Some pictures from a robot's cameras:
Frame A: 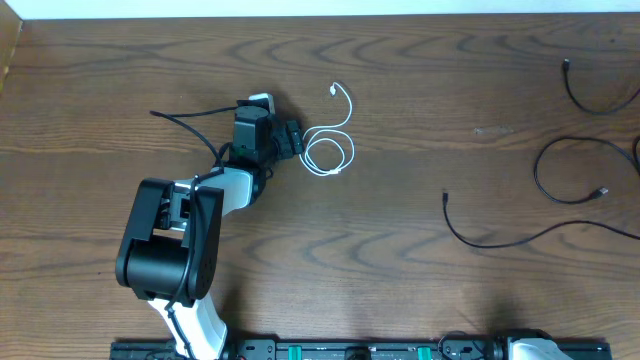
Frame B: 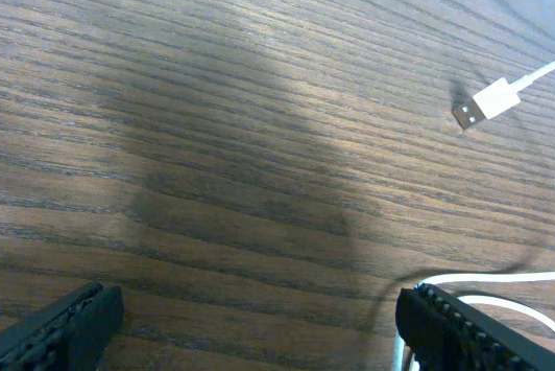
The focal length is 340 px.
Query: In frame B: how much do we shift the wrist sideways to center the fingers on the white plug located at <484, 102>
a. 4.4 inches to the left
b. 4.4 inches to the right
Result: b
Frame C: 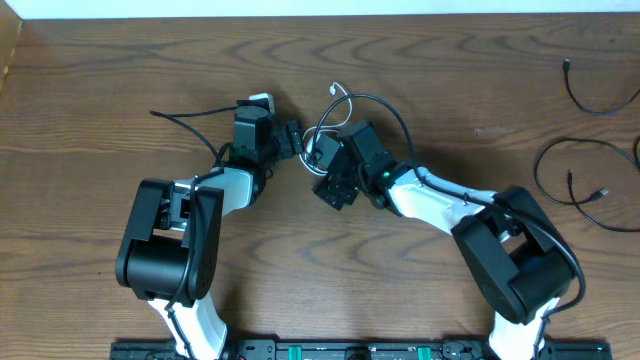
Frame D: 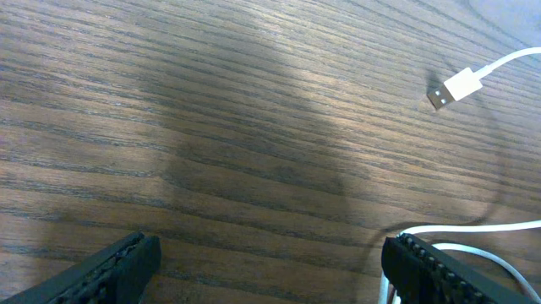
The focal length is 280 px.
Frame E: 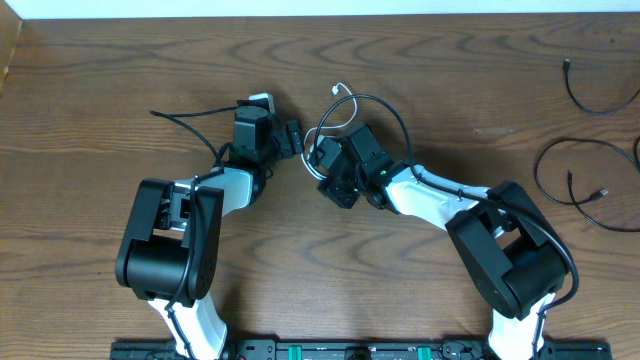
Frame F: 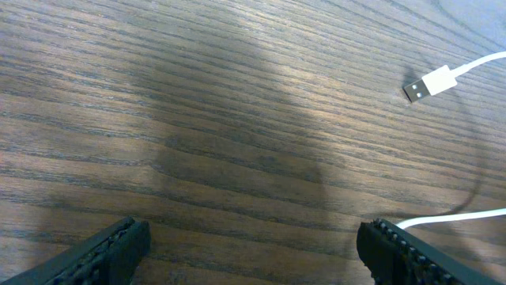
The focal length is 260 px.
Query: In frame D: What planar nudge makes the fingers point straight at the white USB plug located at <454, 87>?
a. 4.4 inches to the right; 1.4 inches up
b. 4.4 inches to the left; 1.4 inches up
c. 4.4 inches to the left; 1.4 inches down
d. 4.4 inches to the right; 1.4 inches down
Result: a
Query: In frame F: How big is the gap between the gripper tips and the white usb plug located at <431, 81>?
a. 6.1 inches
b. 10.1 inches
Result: a
